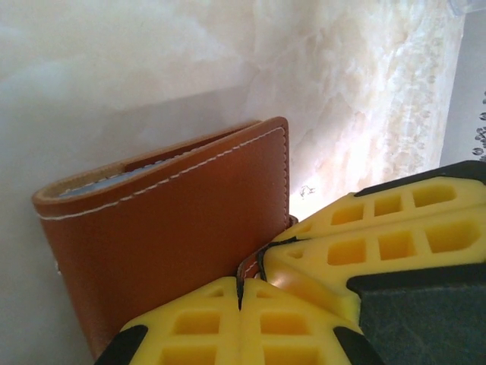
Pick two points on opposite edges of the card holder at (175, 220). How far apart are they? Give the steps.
Physical size ~ 7.1 cm
Opposite edges: (62, 275), (289, 186)
Size in pixels = sqrt((289 - 62)**2 + (275 - 186)**2) = 244 px
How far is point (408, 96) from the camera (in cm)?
26.3
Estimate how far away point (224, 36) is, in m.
0.091
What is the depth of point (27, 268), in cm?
6.2
